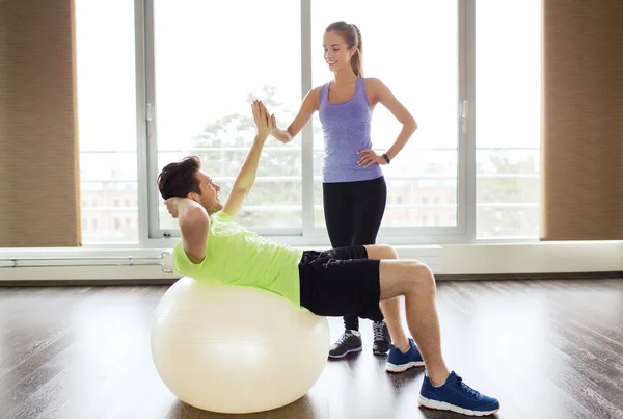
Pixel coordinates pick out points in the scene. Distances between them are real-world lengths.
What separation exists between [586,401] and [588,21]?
3219mm

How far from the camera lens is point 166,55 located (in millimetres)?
4270

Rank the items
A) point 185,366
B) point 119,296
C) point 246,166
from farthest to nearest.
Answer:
point 119,296, point 246,166, point 185,366

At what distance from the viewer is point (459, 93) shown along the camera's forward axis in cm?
428

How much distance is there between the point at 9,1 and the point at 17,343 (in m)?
2.64

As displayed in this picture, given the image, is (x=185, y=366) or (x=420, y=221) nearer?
(x=185, y=366)

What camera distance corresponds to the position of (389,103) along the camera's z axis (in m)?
2.51

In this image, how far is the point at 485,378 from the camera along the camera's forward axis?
6.91ft

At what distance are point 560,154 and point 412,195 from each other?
1.11 meters

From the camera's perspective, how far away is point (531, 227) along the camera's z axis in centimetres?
471

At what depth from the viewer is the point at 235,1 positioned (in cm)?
429

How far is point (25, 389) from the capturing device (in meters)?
2.05

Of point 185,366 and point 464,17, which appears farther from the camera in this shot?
point 464,17

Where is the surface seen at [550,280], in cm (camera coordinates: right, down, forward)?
(178, 52, 421)

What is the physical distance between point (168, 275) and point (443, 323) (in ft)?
7.04

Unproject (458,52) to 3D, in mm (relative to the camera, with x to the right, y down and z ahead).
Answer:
(1104, -1178, 4266)

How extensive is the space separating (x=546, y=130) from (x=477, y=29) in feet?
3.03

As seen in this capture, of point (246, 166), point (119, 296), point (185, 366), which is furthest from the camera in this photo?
point (119, 296)

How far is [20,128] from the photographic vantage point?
13.4ft

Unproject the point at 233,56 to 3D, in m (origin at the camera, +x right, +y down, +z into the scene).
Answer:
(-0.60, -1.16, 4.31)

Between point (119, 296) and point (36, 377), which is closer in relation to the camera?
point (36, 377)

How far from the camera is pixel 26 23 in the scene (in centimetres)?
405

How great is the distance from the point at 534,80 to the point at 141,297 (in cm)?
334
